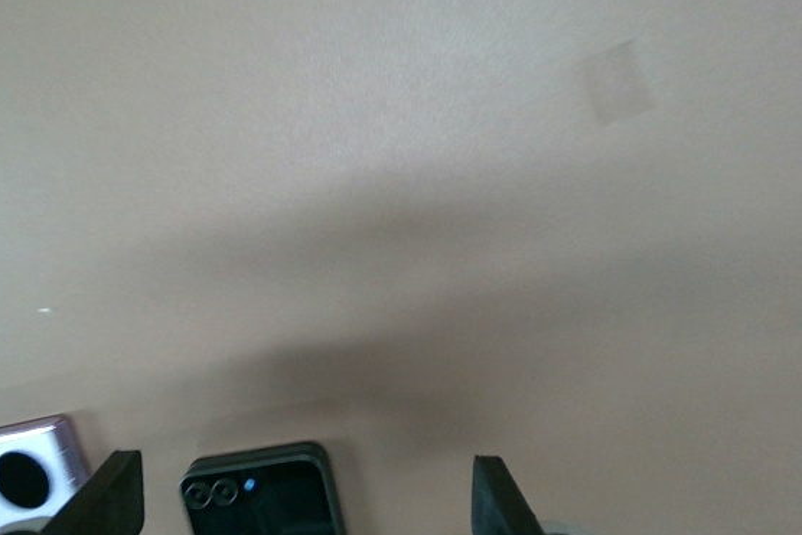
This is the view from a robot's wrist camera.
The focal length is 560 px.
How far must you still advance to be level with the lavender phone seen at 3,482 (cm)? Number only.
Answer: 10.2
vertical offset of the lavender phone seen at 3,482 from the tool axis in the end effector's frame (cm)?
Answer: 5.8 down
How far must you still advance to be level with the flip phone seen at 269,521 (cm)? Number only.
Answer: 9.5
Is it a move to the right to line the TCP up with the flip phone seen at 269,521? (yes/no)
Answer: No
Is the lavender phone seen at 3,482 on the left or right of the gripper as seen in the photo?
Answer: left
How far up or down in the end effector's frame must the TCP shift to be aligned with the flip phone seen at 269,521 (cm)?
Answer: 7.3 down
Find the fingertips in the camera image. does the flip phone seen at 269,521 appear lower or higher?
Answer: Lower
